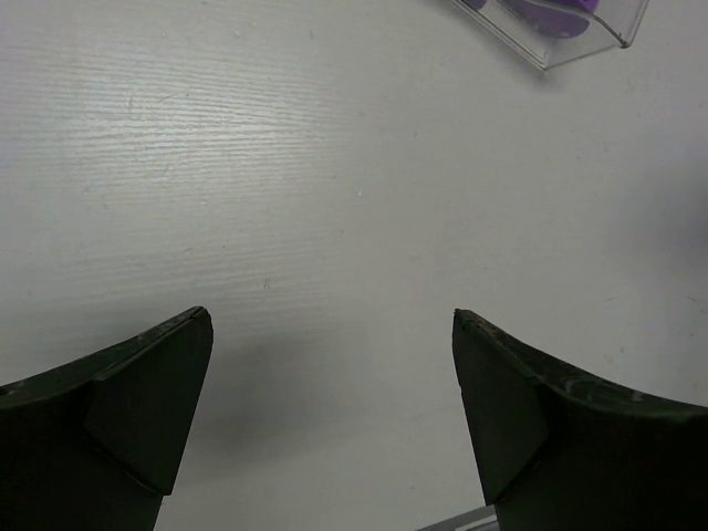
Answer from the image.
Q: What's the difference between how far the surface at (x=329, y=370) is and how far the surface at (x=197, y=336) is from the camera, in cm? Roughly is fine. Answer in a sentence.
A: Depth difference is 15 centimetres.
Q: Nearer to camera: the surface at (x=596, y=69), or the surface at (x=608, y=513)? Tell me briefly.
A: the surface at (x=608, y=513)
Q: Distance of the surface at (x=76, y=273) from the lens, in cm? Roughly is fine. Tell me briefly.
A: 23 centimetres, roughly.
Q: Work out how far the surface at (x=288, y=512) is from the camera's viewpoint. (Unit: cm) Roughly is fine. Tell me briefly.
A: Somewhere near 29 centimetres.
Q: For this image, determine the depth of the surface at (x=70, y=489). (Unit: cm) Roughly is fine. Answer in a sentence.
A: Its depth is about 7 centimetres.
